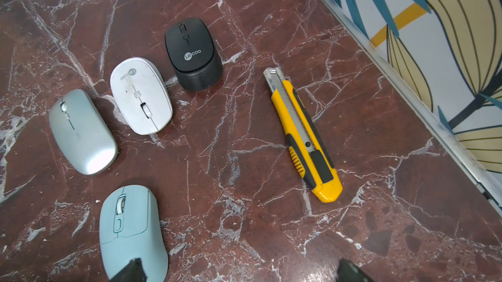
Suppose you tipped the photo onto its side so its top edge faced right. Which of the pale blue oval plastic mouse @ 130,227 or the silver mouse @ 86,143 would sit nearer the left edge? Answer: The pale blue oval plastic mouse.
To drag the pale blue oval plastic mouse @ 130,227 away from the centre of the photo, which way should it be pulled, right or left? Answer: Left.
